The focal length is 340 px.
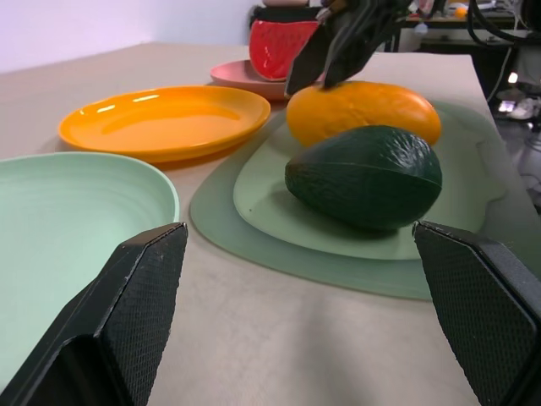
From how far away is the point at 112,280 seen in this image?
0.214 feet

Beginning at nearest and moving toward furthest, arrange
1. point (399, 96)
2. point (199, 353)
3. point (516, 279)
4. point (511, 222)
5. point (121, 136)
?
1. point (516, 279)
2. point (199, 353)
3. point (511, 222)
4. point (399, 96)
5. point (121, 136)

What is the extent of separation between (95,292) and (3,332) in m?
0.11

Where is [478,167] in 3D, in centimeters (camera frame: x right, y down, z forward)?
(15.2, -2.7, 24.0)

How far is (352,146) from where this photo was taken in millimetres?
165

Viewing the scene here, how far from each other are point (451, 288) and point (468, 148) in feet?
0.77

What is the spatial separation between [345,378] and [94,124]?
1.048ft

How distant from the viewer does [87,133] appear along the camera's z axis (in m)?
0.30

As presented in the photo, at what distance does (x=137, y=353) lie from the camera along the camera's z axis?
6.7 cm

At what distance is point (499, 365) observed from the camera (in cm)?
6.3

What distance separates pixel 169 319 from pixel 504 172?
24.9cm

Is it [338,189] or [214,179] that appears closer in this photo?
[338,189]

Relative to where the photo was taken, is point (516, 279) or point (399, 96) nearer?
point (516, 279)

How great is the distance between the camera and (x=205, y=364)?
12.2cm

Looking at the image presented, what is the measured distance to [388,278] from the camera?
15.3 centimetres

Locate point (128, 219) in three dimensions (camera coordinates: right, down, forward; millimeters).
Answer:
(-82, 8, 191)

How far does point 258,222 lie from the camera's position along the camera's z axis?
18.9 cm

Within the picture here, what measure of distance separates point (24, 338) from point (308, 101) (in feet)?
0.69

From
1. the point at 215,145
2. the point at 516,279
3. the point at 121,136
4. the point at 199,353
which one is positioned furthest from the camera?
the point at 121,136

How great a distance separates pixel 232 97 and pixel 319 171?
23.8cm

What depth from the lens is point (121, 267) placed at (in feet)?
0.22

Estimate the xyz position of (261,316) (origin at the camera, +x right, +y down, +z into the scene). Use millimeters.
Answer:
(-4, 47, 140)

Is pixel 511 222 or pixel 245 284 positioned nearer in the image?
pixel 245 284
